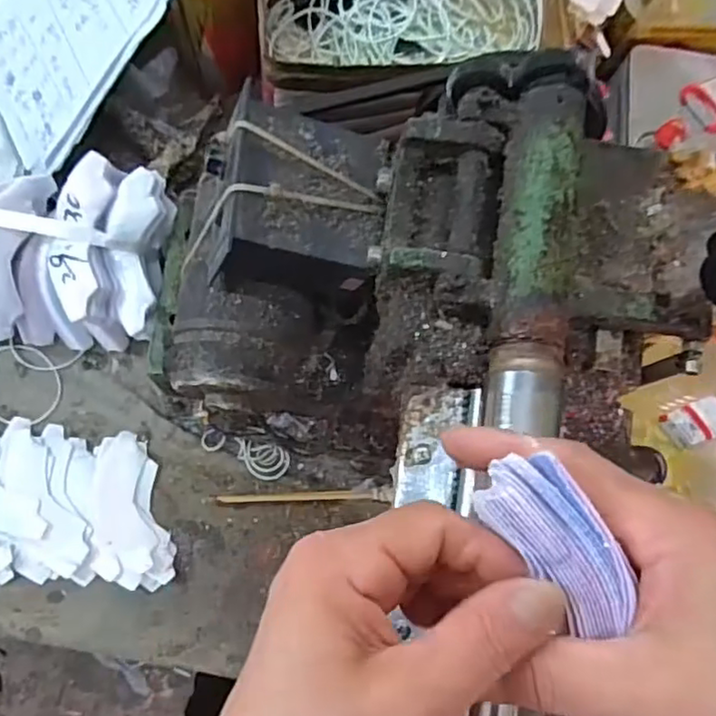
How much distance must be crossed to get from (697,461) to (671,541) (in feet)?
2.62

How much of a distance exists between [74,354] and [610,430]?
426 millimetres

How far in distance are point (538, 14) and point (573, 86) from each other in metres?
0.26

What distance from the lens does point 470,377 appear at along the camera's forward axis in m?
0.33

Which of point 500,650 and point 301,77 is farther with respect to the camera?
point 301,77

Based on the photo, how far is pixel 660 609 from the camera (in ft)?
0.58

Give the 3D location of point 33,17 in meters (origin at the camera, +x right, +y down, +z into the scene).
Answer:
(-0.273, -0.278, 0.545)

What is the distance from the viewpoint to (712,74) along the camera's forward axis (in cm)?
114.1

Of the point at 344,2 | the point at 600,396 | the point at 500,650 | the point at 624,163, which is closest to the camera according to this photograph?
the point at 500,650

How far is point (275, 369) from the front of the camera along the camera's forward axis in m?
0.39

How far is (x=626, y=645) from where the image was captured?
17.6cm

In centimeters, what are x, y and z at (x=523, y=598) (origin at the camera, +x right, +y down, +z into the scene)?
(4.9, 7.3, 18.3)

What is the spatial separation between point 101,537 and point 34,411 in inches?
4.92

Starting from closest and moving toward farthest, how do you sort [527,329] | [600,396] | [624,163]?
[527,329], [600,396], [624,163]

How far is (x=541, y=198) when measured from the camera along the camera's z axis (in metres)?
0.32

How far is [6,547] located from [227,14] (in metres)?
0.46

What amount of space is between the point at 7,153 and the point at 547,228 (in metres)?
0.49

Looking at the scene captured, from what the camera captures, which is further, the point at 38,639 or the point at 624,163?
the point at 38,639

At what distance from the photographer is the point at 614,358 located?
0.33 metres

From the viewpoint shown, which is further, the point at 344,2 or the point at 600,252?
the point at 344,2

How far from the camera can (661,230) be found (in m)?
0.37

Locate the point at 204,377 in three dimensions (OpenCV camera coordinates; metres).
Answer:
(-0.095, 0.014, 0.379)

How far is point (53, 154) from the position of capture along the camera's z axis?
0.55m
